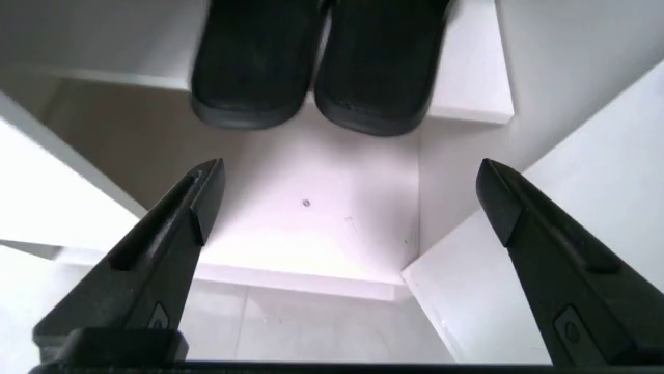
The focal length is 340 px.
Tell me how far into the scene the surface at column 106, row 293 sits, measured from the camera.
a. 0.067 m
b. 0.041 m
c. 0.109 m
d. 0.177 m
a
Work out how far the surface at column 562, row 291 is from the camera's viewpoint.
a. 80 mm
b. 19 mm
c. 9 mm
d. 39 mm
a
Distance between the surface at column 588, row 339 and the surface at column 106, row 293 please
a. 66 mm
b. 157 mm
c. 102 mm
c
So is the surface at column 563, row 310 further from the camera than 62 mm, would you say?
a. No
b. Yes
b
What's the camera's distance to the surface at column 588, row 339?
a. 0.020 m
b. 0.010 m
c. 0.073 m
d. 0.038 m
c
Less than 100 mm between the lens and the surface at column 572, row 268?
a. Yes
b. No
a
